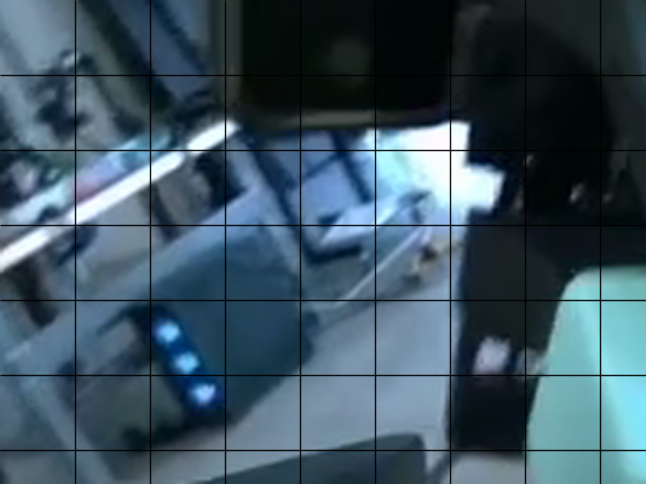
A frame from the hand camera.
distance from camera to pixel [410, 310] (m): 3.91
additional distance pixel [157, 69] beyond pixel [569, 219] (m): 4.17
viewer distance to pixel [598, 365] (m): 0.12
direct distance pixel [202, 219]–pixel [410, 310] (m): 0.83
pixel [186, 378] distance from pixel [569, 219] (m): 3.54
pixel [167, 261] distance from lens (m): 3.76
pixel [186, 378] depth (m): 3.66
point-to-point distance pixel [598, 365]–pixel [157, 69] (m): 4.33
